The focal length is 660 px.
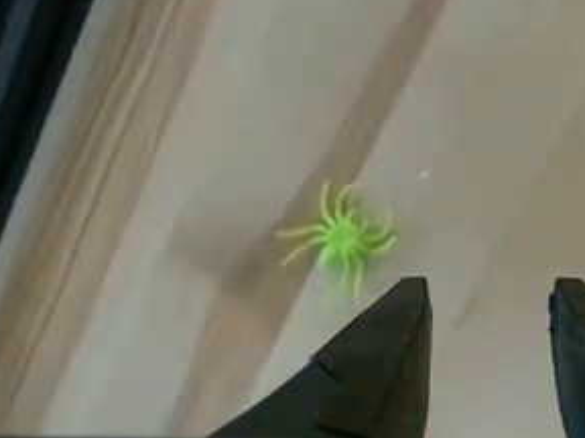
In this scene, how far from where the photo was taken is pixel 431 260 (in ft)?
0.59

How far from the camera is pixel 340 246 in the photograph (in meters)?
0.19

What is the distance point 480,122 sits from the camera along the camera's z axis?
0.17 meters

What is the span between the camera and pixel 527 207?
0.17 meters

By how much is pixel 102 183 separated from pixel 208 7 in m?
0.06

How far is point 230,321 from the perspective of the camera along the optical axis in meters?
0.21

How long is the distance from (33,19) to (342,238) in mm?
102

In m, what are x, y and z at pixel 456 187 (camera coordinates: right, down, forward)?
(0.044, -0.009, 0.175)

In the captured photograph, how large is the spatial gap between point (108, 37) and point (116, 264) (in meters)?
0.07

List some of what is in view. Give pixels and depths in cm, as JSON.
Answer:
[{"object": "light green spider", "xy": [336, 240], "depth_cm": 19.0}]

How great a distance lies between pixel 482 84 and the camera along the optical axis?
16.8cm

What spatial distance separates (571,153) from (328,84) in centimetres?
6.9

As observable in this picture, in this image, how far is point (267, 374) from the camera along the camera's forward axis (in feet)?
0.67

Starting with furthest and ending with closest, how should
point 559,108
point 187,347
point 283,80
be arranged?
point 187,347, point 283,80, point 559,108

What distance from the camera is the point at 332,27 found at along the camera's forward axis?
0.592ft

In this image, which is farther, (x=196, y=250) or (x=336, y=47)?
(x=196, y=250)

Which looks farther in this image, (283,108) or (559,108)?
(283,108)

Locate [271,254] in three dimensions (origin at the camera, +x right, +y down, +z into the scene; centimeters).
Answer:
(-0.5, 1.0, 19.8)
